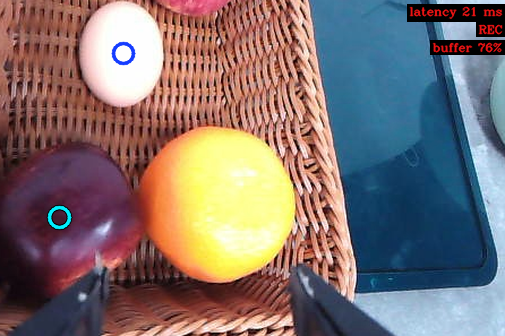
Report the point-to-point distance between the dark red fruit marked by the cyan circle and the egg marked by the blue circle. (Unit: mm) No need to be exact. 100 millimetres.
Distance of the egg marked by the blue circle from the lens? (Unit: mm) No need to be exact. 263 millimetres.
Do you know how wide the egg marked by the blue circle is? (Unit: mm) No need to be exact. 44 millimetres.
